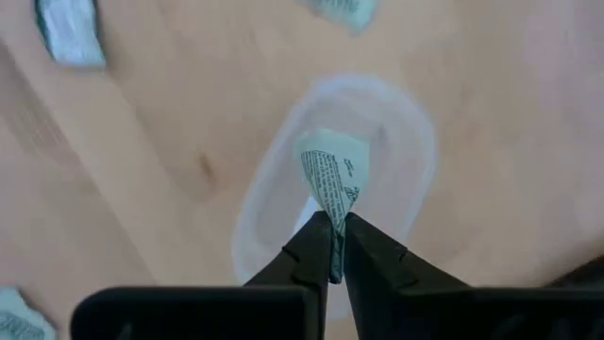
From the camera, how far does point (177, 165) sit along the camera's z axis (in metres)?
0.210

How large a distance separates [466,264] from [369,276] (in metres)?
0.235

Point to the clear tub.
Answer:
(414, 142)

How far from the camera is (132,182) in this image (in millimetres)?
208

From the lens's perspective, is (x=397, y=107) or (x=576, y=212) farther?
(x=576, y=212)

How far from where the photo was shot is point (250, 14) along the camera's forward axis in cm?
20.0

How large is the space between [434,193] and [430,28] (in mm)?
125

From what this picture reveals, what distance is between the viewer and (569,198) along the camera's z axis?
267mm

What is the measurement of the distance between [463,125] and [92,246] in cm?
29.0

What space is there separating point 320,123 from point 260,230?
91 mm

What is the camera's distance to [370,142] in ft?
0.750

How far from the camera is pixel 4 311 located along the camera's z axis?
211 millimetres

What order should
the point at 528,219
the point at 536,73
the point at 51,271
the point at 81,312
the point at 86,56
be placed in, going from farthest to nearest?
1. the point at 528,219
2. the point at 536,73
3. the point at 51,271
4. the point at 86,56
5. the point at 81,312

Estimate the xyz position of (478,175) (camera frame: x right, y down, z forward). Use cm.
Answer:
(14.4, 0.3, 24.9)

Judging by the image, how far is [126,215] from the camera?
0.693ft

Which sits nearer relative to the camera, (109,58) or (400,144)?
(109,58)

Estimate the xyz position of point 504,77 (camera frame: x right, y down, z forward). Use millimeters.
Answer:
(157, -73, 237)

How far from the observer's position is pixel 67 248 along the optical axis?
20.9 centimetres
